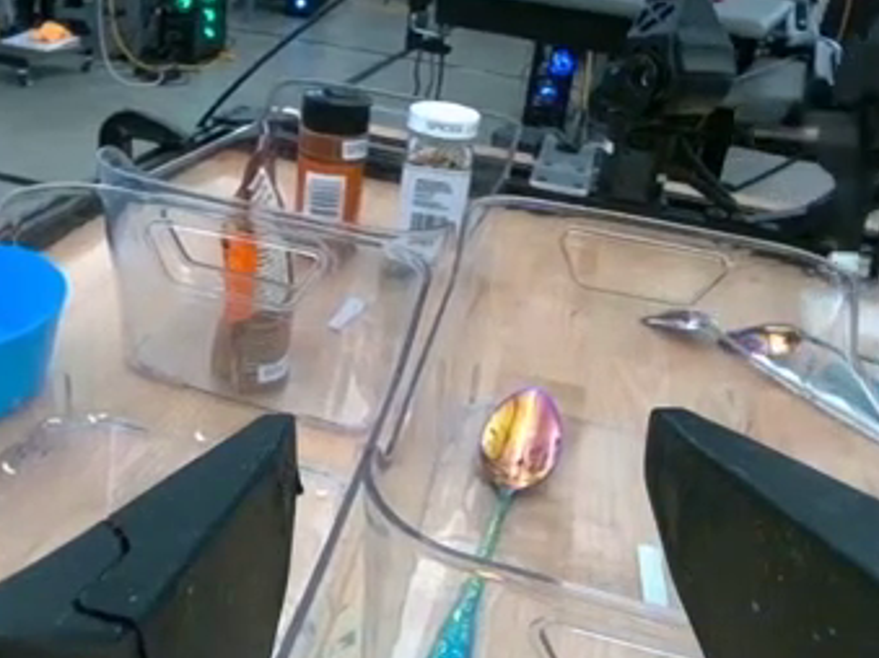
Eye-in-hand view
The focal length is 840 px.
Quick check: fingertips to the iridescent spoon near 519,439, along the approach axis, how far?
roughly 25.0 cm

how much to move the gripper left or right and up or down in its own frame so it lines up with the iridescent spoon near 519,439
right by 5.0 cm; down by 14.4 cm

